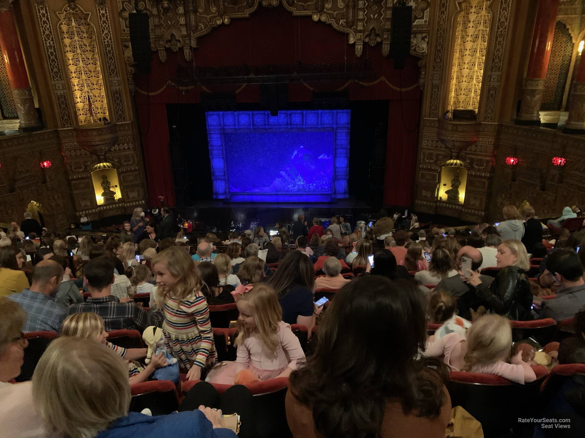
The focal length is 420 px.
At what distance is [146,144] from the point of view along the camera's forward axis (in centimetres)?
1191

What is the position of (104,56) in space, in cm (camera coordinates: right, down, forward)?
(-477, -414, 1056)

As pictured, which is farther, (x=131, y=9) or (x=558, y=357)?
(x=131, y=9)

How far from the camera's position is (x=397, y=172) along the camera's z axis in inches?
459

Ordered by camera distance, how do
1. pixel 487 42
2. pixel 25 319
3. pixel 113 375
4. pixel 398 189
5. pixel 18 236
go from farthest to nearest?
pixel 398 189 > pixel 487 42 > pixel 18 236 > pixel 25 319 > pixel 113 375

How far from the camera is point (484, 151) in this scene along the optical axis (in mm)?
10031

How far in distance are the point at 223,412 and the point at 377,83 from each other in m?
10.2

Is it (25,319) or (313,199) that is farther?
(313,199)

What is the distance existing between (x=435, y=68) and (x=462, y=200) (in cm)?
345

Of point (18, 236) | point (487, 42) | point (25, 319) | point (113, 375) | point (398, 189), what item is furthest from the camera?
point (398, 189)

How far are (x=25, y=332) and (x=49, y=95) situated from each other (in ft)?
30.8

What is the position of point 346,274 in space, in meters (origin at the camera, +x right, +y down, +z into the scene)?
(0.58, 0.60, 4.49)

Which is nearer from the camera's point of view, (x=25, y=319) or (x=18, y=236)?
(x=25, y=319)

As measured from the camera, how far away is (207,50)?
10.7 m

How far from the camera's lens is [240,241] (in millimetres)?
6988

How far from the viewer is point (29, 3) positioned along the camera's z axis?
374 inches

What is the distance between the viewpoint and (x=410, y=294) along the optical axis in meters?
1.23

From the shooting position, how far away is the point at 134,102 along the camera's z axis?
37.7 feet

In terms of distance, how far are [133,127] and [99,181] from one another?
1794 mm

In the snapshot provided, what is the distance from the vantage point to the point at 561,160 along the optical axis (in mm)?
8016

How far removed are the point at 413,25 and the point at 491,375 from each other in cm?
994

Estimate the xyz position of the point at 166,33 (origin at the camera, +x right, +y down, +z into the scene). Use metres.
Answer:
(-3.19, -4.71, 10.54)

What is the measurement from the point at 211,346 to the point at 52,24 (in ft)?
34.3
